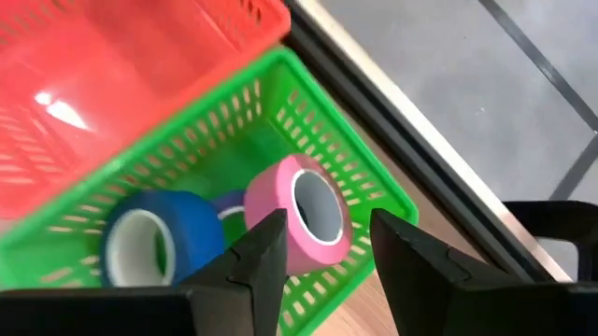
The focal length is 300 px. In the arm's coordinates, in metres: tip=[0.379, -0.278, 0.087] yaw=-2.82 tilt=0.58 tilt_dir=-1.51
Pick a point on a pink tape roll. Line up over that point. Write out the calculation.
Pink tape roll: pixel (304, 194)
Where the gripper would land: (311, 222)
Gap right in the image ≈ -0.003 m
Gap up in the image ≈ 0.015 m
Image right, in the arm's axes = (cos(yaw), sin(yaw)) = (cos(-2.82), sin(-2.82)) = (-0.949, -0.316)
Image up, in the arm's axes = (-sin(yaw), cos(yaw)) = (0.316, -0.949)
Move = gap right * image right + gap up * image up = -0.003 * (-0.949, -0.316) + 0.015 * (0.316, -0.949) = (0.008, -0.013) m
Goal = tip + move = (0.379, -0.278) + (0.008, -0.013) = (0.387, -0.291) m
Length of the move = sqrt(0.008^2 + (-0.013)^2) = 0.015 m
Lined up before moving (within 0.02 m)? 0.015 < 0.02, so yes
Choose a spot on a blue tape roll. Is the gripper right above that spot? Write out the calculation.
Blue tape roll: pixel (175, 214)
Where the gripper would land: (311, 222)
Gap right in the image ≈ -0.063 m
Gap up in the image ≈ 0.003 m
Image right, in the arm's axes = (cos(yaw), sin(yaw)) = (cos(-2.82), sin(-2.82)) = (-0.949, -0.316)
Image up, in the arm's axes = (-sin(yaw), cos(yaw)) = (0.316, -0.949)
Move = gap right * image right + gap up * image up = -0.063 * (-0.949, -0.316) + 0.003 * (0.316, -0.949) = (0.061, 0.017) m
Goal = tip + move = (0.379, -0.278) + (0.061, 0.017) = (0.440, -0.261) m
Length of the move = sqrt(0.061^2 + 0.017^2) = 0.063 m
Lined up (within 0.02 m)? 0.063 >= 0.02, so no
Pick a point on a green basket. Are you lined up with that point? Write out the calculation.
Green basket: pixel (266, 117)
Where the gripper would land: (311, 222)
Gap right in the image ≈ -0.022 m
Gap up in the image ≈ 0.067 m
Image right, in the arm's axes = (cos(yaw), sin(yaw)) = (cos(-2.82), sin(-2.82)) = (-0.949, -0.316)
Image up, in the arm's axes = (-sin(yaw), cos(yaw)) = (0.316, -0.949)
Move = gap right * image right + gap up * image up = -0.022 * (-0.949, -0.316) + 0.067 * (0.316, -0.949) = (0.042, -0.057) m
Goal = tip + move = (0.379, -0.278) + (0.042, -0.057) = (0.421, -0.335) m
Length of the move = sqrt(0.042^2 + (-0.057)^2) = 0.071 m
Lined up (within 0.02 m)? 0.071 >= 0.02, so no
